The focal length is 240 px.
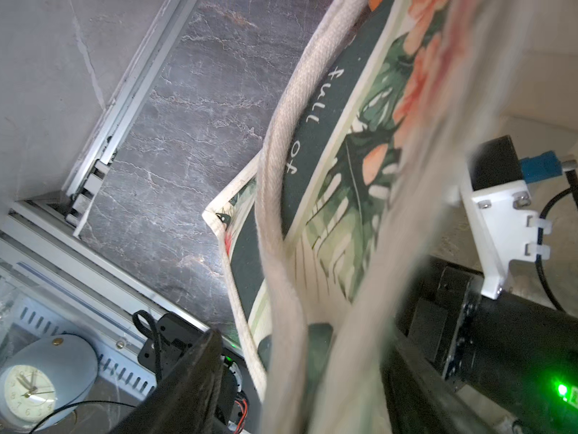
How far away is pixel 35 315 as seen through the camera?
0.329 meters

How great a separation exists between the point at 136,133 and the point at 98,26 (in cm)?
10.5

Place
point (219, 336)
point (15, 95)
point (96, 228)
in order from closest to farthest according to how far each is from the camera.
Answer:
1. point (219, 336)
2. point (15, 95)
3. point (96, 228)

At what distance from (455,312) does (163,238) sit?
0.313m

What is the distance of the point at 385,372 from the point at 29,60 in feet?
1.186

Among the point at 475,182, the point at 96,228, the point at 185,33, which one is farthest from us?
the point at 96,228

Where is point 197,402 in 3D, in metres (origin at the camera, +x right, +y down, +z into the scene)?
(-0.028, 0.053, 0.078)

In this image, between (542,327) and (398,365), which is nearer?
(398,365)

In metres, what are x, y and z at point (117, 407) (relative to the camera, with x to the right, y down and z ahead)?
(-0.223, 0.232, 0.338)

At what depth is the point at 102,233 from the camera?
1.049 feet

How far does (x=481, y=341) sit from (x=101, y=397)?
436 millimetres

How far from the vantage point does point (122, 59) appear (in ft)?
1.007

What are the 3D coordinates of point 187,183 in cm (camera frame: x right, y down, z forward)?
(-12.6, -4.0, 31.0)

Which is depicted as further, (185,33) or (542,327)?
(185,33)

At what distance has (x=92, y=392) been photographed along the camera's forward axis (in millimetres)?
337

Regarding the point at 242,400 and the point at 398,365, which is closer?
the point at 398,365

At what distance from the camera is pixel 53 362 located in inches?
11.57

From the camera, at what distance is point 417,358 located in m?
0.072

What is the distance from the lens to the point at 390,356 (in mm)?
68

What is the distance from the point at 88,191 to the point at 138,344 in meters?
0.196

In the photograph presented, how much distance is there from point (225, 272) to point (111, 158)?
0.656 feet

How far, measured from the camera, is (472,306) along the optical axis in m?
0.128

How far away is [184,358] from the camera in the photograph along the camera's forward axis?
7.9 cm
